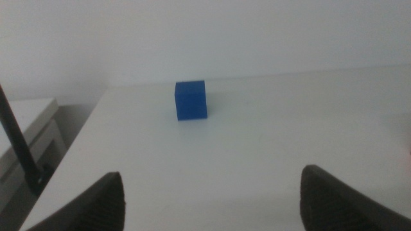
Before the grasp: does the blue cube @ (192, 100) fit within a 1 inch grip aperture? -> no
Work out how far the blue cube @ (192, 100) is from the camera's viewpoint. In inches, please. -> 18.7 inches
